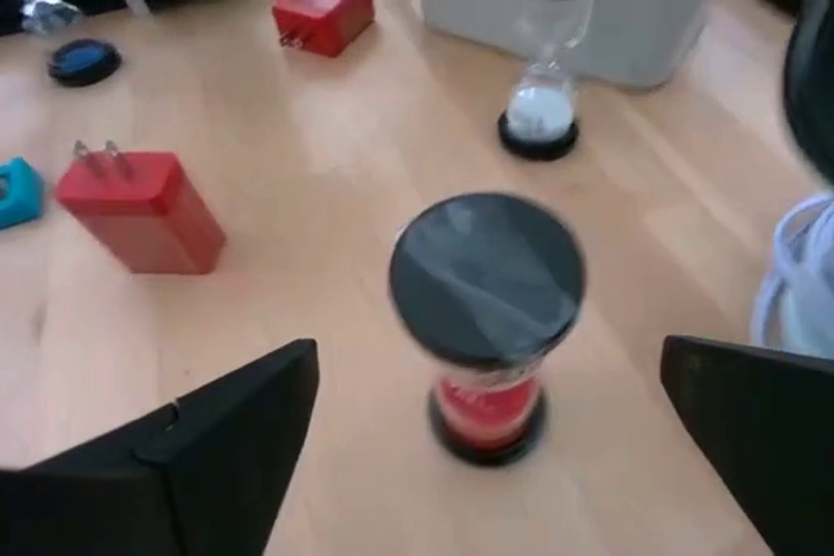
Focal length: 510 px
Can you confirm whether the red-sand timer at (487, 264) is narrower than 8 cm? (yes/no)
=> Yes.
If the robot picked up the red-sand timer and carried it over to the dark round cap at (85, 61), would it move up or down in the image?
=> Up.
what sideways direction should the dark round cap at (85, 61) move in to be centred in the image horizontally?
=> Right.
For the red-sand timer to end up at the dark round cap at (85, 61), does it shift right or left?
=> Left.
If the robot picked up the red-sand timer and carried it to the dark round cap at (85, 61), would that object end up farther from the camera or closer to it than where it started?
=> Farther.
